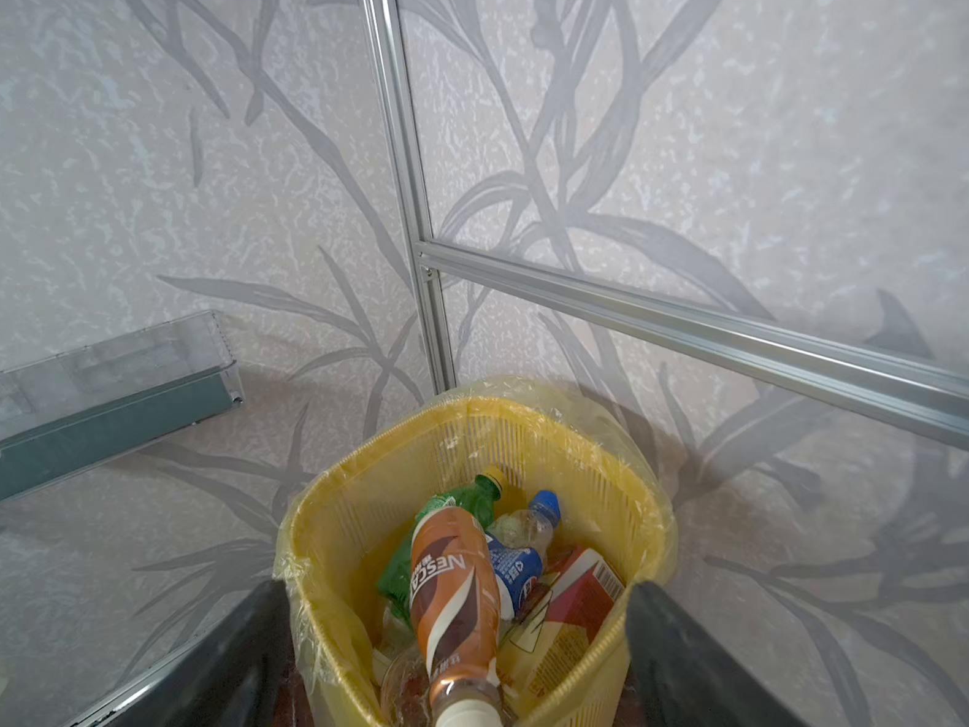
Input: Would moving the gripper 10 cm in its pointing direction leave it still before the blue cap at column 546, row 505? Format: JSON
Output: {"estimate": true}
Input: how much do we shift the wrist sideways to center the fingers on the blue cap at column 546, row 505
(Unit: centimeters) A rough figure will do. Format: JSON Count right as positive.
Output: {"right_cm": 10}
